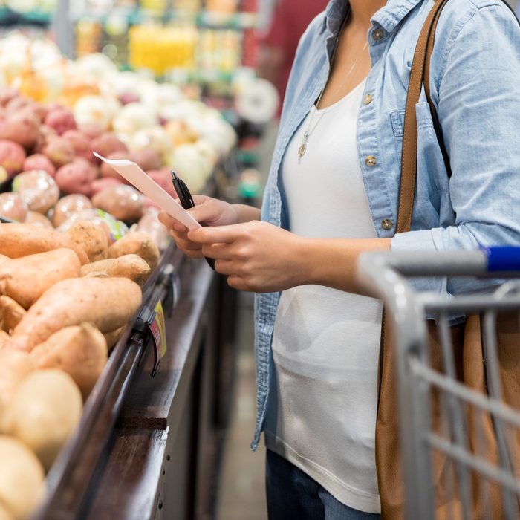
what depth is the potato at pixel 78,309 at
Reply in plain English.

The camera is separated from the potato at pixel 78,309 by 1.14 m.

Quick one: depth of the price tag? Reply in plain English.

The price tag is at a depth of 1.32 m.

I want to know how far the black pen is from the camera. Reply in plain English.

The distance between the lens and the black pen is 1.35 m.

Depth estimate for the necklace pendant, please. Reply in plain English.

The depth of the necklace pendant is 1.38 m.

